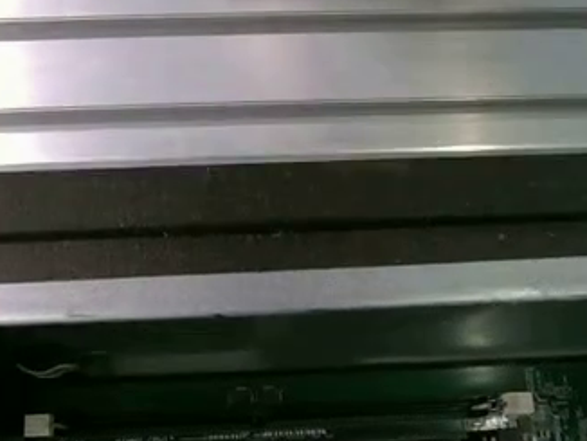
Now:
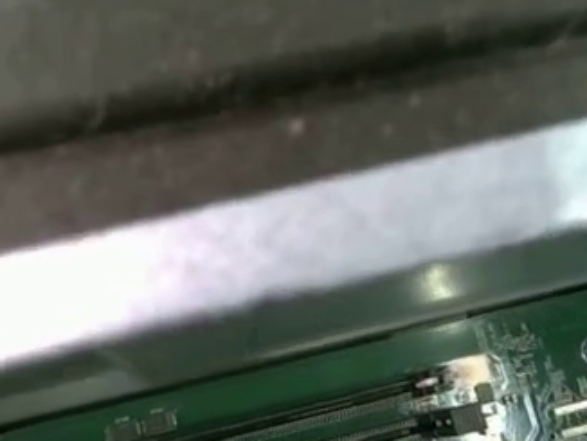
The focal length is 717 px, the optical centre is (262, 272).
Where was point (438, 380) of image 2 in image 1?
[491, 406]
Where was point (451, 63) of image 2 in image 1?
[567, 220]
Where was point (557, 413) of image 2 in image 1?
out of view
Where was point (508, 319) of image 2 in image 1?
[553, 371]
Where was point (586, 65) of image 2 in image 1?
out of view
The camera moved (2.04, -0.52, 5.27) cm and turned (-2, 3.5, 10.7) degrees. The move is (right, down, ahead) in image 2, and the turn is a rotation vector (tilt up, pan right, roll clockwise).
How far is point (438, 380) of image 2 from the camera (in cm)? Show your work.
In image 1: (491, 406)
Lens distortion: small
Corrected for the turn = (491, 406) rotated by (2, -3.5, -10.7) degrees = (461, 339)
Disparity in y = 339 - 380 = -41 px
Pixels from centre = 339 - 272 = 67 px
Depth = (focal length * move down - pixels from centre * move ahead) / disparity = (717 * (-0.52) - 67 * 5.27) / (-41) = (-372.84 - 353.09) / (-41) = -725.93 / (-41) = 17.7 cm
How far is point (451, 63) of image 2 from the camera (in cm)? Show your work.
In image 1: (567, 220)
Lens distortion: small
Corrected for the turn = (567, 220) rotated by (2, -3.5, -10.7) degrees = (501, 146)
Disparity in y = 146 - 63 = 83 px
Pixels from centre = 146 - 272 = -126 px
Depth = (focal length * move down - pixels from centre * move ahead) / disparity = (717 * (-0.52) - (-126) * 5.27) / 83 = (-372.84 - (-664.02)) / 83 = 291.18 / 83 = 3.5 cm
